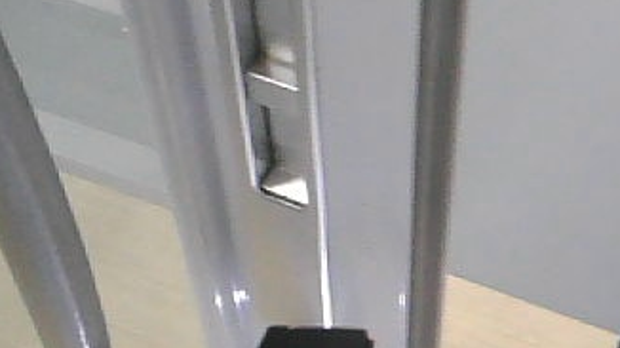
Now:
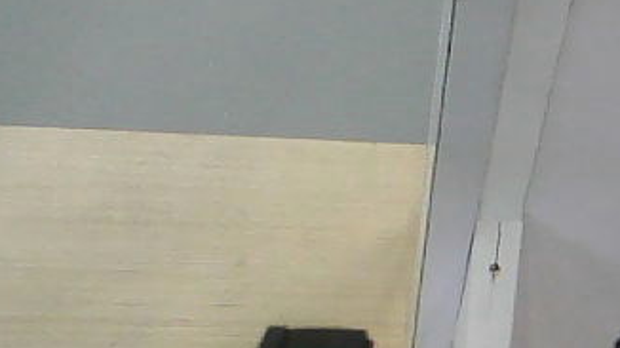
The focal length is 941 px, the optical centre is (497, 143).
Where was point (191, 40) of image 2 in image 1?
[593, 205]
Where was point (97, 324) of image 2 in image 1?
out of view
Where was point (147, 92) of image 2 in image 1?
[538, 252]
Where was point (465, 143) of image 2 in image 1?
out of view
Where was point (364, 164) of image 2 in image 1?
out of view
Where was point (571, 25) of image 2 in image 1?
out of view
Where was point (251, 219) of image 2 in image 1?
out of view
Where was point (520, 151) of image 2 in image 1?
out of view
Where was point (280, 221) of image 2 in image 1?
out of view
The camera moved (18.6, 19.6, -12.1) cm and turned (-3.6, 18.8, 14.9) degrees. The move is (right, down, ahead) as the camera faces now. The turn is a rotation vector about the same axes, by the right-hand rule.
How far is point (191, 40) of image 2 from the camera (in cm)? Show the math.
In image 1: (593, 205)
Lens distortion: small
Corrected for the turn = (593, 205) rotated by (3.6, -18.8, -14.9) degrees = (289, 160)
Disparity in y = 160 - 40 = 120 px
Pixels from centre = 160 - 143 = 17 px
Depth = (focal length × move down - pixels from centre × move ahead) / disparity = (941 × 19.6 - 17 × (-12.1)) / 120 = (18443.6 - (-205.7)) / 120 = 18649.3 / 120 = 155.4 cm
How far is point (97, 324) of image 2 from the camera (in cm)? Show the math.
In image 1: out of view, so can't triangulate
Estimated depth ≈ 113.4 cm
